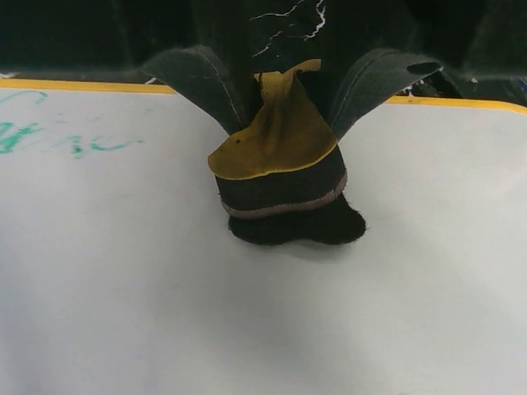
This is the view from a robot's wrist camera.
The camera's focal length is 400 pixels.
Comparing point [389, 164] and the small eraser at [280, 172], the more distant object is point [389, 164].
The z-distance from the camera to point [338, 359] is 96 mm.
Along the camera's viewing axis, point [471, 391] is 91 mm out.
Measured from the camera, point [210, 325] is 103 mm away.
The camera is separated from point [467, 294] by 110 mm.
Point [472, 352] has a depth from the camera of 98 mm.
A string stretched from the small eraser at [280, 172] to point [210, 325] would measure 44 mm.
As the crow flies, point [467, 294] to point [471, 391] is 28 mm.
